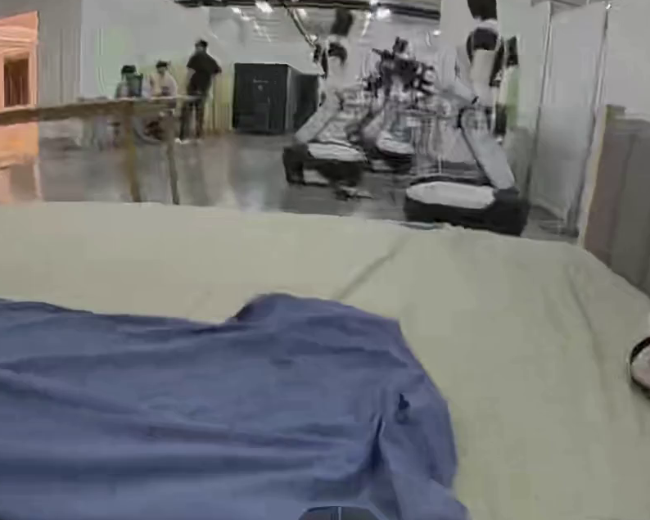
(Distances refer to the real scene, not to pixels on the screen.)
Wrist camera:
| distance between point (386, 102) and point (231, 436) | 4.990 m |
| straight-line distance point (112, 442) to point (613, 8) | 3.630 m |
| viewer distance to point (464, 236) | 1.075 m |
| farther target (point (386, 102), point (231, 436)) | point (386, 102) |
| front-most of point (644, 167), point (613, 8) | point (644, 167) |
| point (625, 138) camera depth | 0.891 m |
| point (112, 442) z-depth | 0.337 m |
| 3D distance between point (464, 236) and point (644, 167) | 0.447 m |
